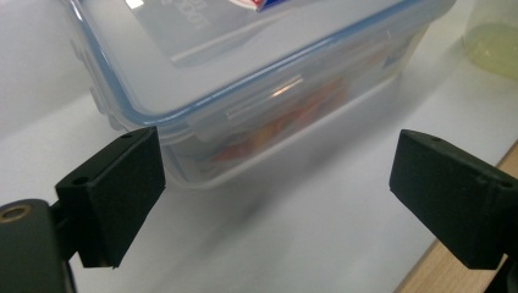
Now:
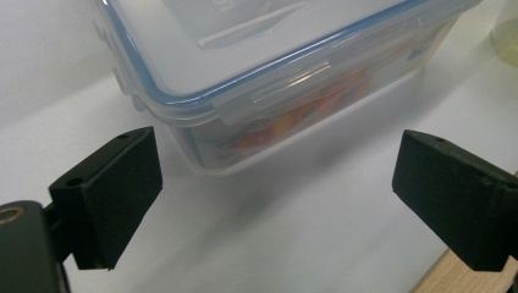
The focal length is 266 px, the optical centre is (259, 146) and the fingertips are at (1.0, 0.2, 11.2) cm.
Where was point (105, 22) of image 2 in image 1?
[81, 40]
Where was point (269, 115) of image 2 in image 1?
[246, 129]
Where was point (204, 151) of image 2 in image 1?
[185, 167]
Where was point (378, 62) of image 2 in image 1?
[353, 72]
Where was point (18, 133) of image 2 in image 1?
out of view
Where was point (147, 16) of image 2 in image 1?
[121, 34]
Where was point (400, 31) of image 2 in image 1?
[370, 43]
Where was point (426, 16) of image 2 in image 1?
[395, 28]
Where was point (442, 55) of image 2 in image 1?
[417, 61]
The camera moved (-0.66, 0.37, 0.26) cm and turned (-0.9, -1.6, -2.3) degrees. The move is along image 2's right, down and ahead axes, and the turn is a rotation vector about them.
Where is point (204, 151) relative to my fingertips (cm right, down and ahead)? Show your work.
Same point in image 1: (185, 167)
Lens distortion: small
Corrected for the turn = (185, 167) rotated by (0.9, 1.6, 2.3) degrees = (192, 160)
Parallax in x = 192 - 204 = -12 px
Pixels from centre = 192 - 259 = -67 px
Depth = (focal length × move right - pixels from centre × move ahead) / parallax = (266 × (-0.66) - (-67) × 0.26) / (-12) = (-175.56 - (-17.42)) / (-12) = -158.14 / (-12) = 13.2 cm
Right of the camera = (x - centre x) × depth / focal length = (204 - 259) × 13.2 / 266 = -2.7 cm
Down from the camera = (y - centre y) × depth / focal length = (151 - 146) × 13.2 / 266 = 0.2 cm
Offset = (right, down, depth) - fingertips = (-2.7, 0.2, 13.2) - (1.0, 0.2, 11.2) = (-3.7, 0.0, 2.0) cm
Between the fingers? no
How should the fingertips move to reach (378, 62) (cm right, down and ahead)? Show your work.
Same point in image 1: (353, 72)
Lens distortion: small
Corrected for the turn = (353, 72) rotated by (0.9, 1.6, 2.3) degrees = (365, 71)
Parallax in x = 365 - 378 = -13 px
Pixels from centre = 365 - 259 = 106 px
Depth = (focal length × move right - pixels from centre × move ahead) / parallax = (266 × (-0.66) - 106 × 0.26) / (-13) = (-175.56 - 27.56) / (-13) = -203.12 / (-13) = 15.6 cm
Right of the camera = (x - centre x) × depth / focal length = (378 - 259) × 15.6 / 266 = 7.0 cm
Down from the camera = (y - centre y) × depth / focal length = (62 - 146) × 15.6 / 266 = -4.9 cm
Offset = (right, down, depth) - fingertips = (7.0, -4.9, 15.6) - (1.0, 0.2, 11.2) = (6.0, -5.1, 4.4) cm
Between the fingers? no
